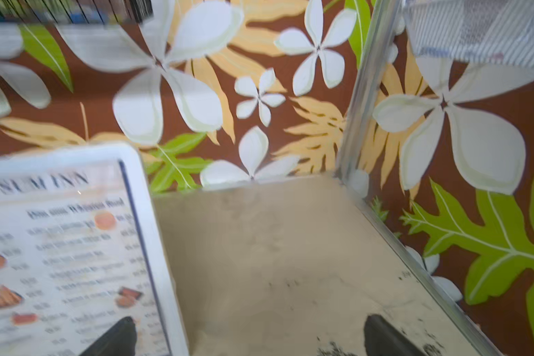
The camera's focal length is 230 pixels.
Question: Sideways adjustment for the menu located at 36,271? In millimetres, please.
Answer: 161 mm left

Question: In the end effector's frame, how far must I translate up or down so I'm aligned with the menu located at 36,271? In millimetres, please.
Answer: 36 mm down

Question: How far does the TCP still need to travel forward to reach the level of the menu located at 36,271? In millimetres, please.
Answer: 68 mm

